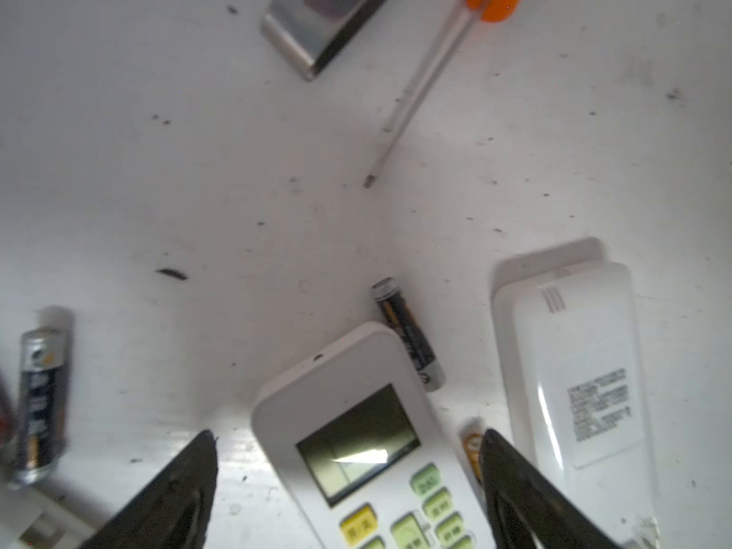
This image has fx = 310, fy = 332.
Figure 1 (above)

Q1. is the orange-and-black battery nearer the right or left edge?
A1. left

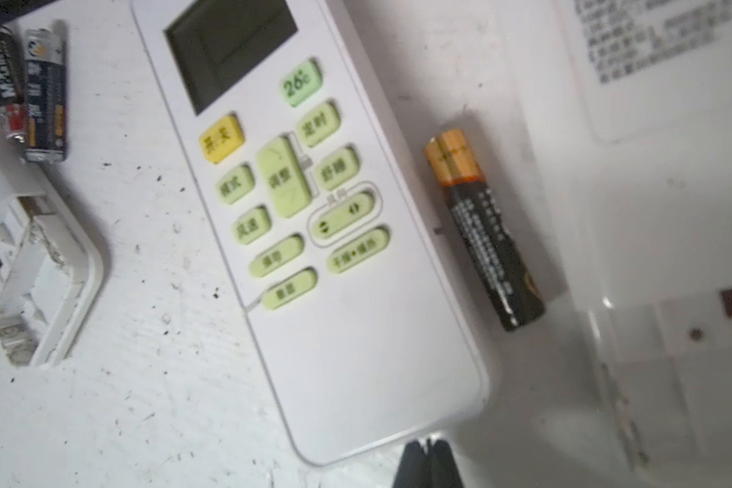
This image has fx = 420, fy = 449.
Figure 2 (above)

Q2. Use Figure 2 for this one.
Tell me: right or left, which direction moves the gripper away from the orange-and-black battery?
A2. left

